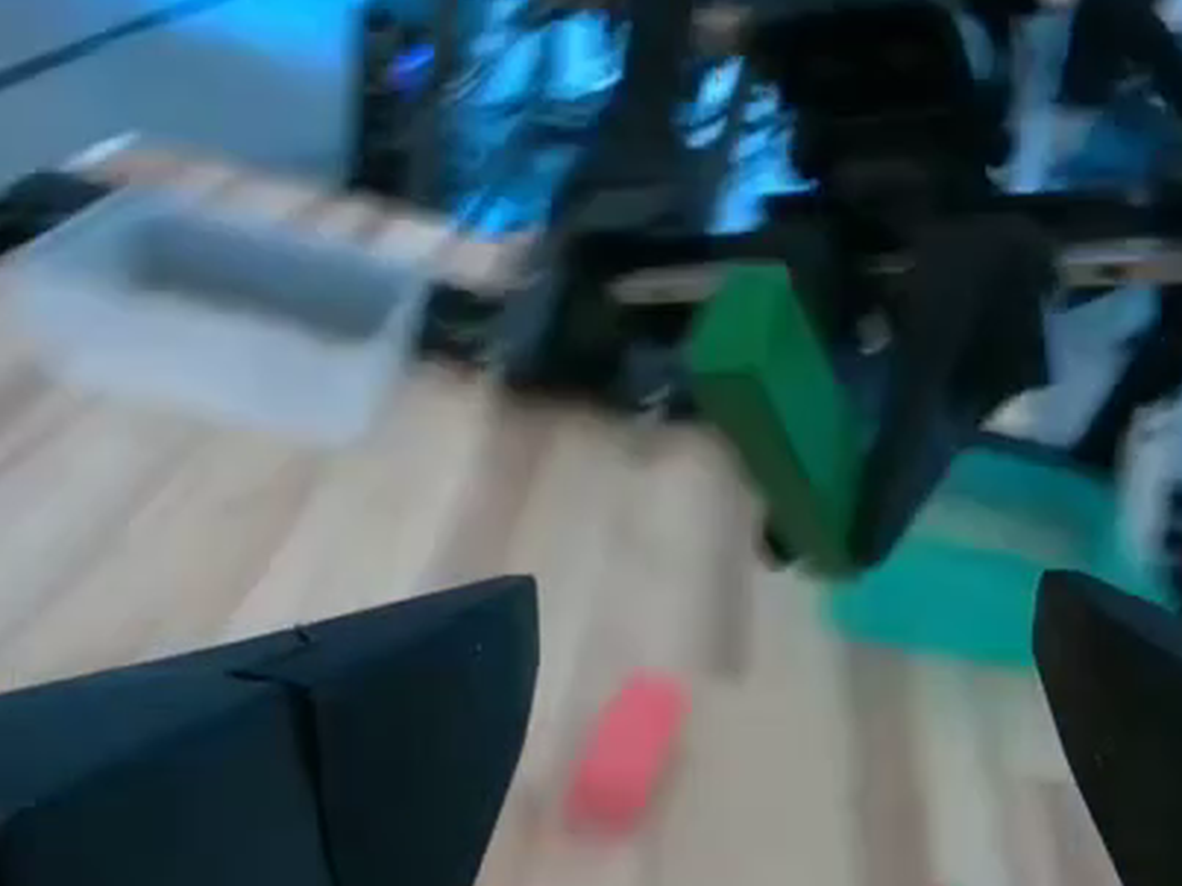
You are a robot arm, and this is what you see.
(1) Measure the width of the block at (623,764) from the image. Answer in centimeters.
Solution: 3.3 cm
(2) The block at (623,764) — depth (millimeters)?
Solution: 391 mm
